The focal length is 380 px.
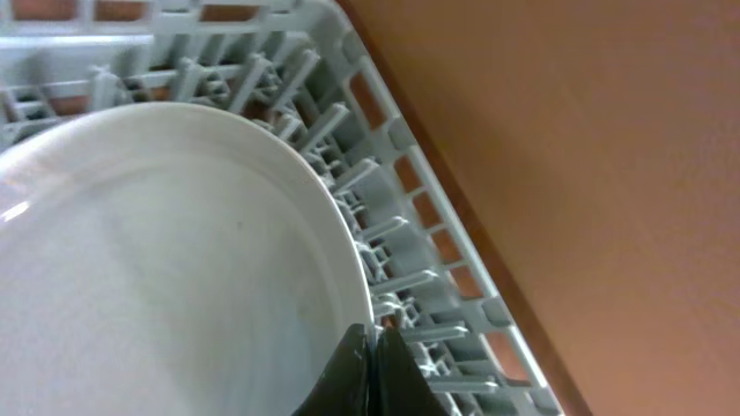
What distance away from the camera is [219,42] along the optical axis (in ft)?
1.069

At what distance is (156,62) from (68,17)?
0.067 m

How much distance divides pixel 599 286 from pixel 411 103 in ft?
1.172

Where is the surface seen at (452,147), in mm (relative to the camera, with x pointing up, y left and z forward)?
(85, -124, 540)

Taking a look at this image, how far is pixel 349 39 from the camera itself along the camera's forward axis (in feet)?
1.177

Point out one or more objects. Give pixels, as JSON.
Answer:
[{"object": "pale grey-green plate", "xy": [162, 266]}]

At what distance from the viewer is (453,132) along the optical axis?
53.2cm

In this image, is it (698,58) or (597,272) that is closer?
(698,58)

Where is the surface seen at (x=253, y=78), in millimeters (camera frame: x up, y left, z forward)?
(106, 93, 309)

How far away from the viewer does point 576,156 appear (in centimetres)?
44.8

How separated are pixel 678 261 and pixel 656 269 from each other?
0.079ft

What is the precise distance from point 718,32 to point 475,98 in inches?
9.26

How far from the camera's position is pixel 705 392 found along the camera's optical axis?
1.512 ft

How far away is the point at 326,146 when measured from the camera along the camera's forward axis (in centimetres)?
38.3

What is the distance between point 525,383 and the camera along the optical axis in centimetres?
35.9

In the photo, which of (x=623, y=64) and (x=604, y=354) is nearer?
(x=623, y=64)

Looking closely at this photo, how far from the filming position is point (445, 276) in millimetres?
366

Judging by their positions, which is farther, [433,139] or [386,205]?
[433,139]
